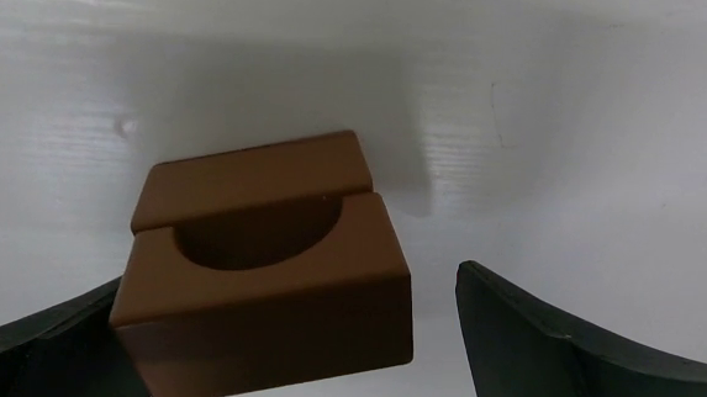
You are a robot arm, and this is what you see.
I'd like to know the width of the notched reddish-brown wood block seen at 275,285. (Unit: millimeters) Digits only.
59
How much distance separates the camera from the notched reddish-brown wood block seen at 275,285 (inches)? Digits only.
3.8
